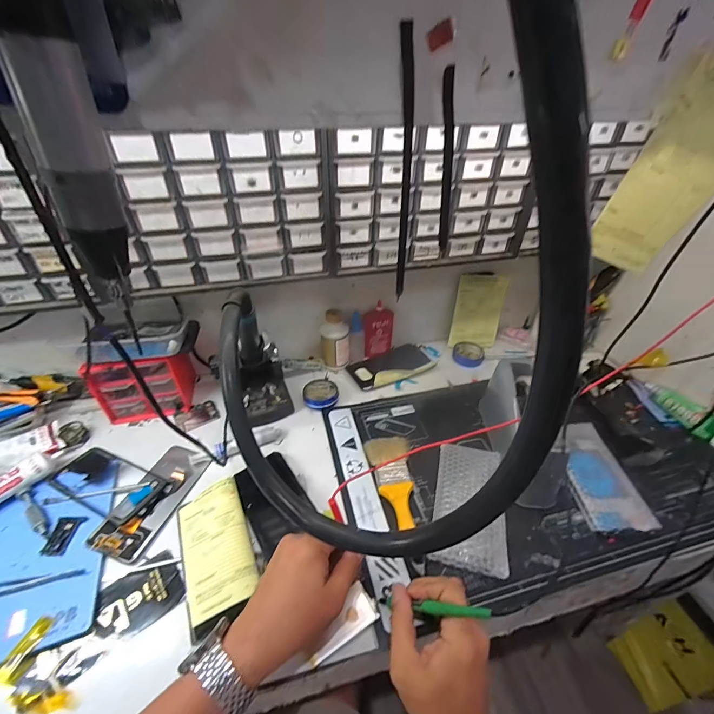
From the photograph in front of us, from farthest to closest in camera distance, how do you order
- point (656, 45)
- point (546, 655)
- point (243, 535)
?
1. point (546, 655)
2. point (243, 535)
3. point (656, 45)

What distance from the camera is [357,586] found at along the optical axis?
40.9cm

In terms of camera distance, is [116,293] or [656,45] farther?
[656,45]

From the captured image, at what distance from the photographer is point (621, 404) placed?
24.75 inches

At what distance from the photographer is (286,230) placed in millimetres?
452

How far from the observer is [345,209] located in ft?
1.479

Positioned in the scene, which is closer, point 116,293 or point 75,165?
point 75,165

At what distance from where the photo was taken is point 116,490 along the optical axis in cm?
49.6

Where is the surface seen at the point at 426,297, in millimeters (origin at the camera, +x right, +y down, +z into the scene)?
(139, -120, 715)

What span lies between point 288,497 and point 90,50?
299mm

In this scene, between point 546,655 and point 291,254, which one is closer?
point 291,254

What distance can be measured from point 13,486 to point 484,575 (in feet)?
2.040

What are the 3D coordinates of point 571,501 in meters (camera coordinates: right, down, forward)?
(0.292, 0.196, 0.486)

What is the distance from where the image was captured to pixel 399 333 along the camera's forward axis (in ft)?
2.420

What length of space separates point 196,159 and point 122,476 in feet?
1.445

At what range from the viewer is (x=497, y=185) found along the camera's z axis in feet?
1.589

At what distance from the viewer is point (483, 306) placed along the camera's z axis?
28.49 inches

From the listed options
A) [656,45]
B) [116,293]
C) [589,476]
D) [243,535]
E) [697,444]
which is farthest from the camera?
[697,444]

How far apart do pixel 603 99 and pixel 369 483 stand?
47.2cm

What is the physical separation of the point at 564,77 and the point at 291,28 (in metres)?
0.163

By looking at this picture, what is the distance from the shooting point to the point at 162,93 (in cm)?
20.7

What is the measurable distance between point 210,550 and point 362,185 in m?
0.474

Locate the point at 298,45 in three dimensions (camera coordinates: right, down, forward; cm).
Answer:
(-3.4, -18.1, 20.8)
